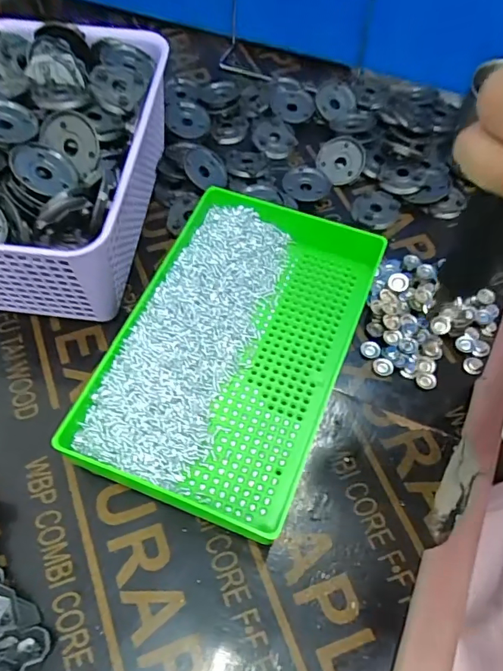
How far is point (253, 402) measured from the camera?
0.322m

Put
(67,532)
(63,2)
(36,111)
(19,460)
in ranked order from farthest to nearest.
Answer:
1. (63,2)
2. (36,111)
3. (19,460)
4. (67,532)

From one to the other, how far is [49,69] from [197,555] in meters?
0.366

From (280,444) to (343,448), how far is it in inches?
1.85

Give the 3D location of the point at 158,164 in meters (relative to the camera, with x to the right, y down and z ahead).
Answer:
(-0.085, -0.148, 0.449)

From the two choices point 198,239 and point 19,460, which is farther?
point 198,239

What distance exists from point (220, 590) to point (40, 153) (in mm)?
314

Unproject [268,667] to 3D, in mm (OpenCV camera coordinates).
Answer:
(10, 191, 238)

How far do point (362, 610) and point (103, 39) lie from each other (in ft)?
1.521

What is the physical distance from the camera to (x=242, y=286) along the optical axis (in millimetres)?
361

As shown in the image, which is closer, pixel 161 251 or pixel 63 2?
pixel 161 251

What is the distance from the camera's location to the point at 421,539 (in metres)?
0.286

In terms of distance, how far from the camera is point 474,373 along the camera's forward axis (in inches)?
14.08

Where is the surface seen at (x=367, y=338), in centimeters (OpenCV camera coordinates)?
(8.8, 0.6, 36.6)

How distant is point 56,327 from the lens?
1.188ft

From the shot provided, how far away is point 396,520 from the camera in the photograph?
291 mm

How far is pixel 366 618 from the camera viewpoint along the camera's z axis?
10.12 inches

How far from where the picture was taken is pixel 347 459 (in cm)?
31.3

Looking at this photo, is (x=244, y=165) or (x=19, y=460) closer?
(x=19, y=460)

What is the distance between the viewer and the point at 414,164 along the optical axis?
1.496ft

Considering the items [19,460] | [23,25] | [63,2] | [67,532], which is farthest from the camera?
[63,2]

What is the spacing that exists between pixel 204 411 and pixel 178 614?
0.129 m

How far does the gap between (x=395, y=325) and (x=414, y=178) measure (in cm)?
15.3
